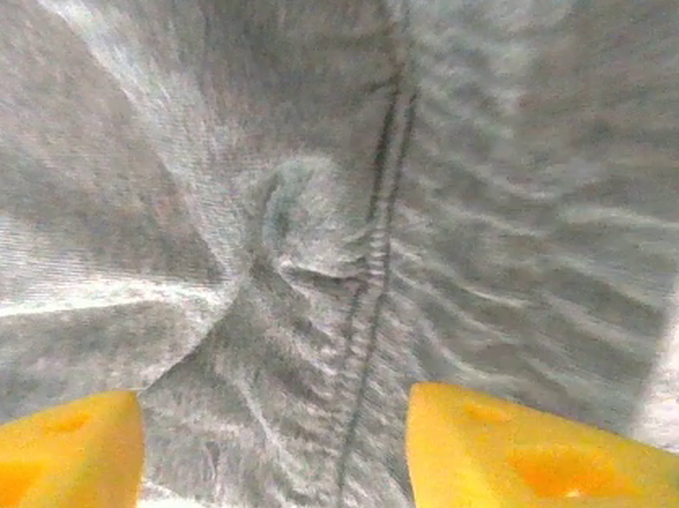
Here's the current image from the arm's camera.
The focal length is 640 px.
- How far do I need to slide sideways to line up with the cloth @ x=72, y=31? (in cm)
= left: 4.0
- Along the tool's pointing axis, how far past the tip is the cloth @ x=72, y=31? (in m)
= 0.058
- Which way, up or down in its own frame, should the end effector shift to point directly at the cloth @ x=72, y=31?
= up
